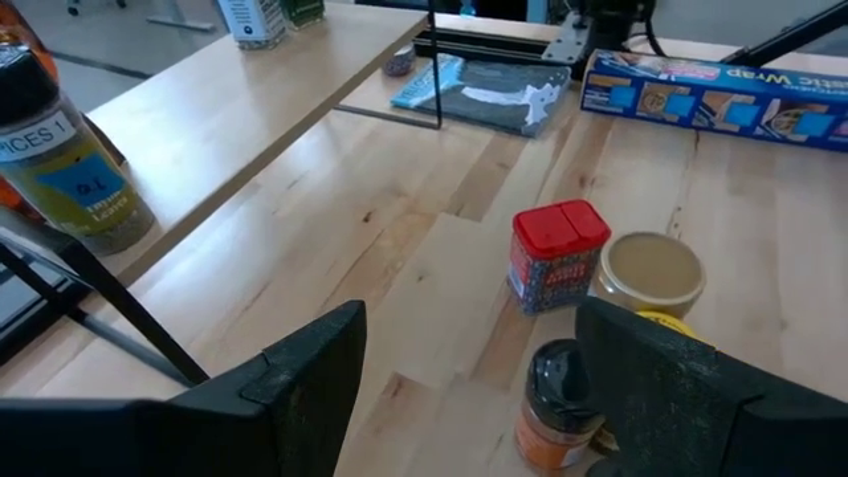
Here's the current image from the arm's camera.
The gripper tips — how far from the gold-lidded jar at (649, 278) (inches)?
Close to 7.4 in.
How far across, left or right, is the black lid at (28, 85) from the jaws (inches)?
Best guess: 7.3 in left.
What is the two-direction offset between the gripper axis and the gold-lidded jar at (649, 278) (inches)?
Move the gripper 4.8 in right and 2.0 in down.
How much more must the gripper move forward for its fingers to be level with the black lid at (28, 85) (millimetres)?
The black lid at (28, 85) is 103 mm ahead.
